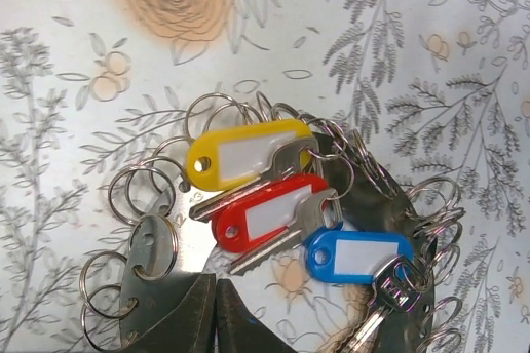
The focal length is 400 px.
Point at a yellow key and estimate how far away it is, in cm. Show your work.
Pixel: (228, 157)
Edges: (245, 125), (253, 178)
Span in pixels = √((253 − 245)² + (178 − 125)²) = 54 px
Physical span ≈ 1.8 cm
Distance = focal length × physical span ÷ span in pixels = 400 × 1.8 ÷ 54 = 13.3 cm
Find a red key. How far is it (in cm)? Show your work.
Pixel: (260, 216)
Edges: (217, 241), (322, 178)
Span in pixels = √((322 − 217)² + (241 − 178)²) = 122 px
Physical span ≈ 4.7 cm
Distance = focal length × physical span ÷ span in pixels = 400 × 4.7 ÷ 122 = 15.4 cm
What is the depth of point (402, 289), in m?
0.173
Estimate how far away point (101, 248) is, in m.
0.140
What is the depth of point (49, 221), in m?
0.134
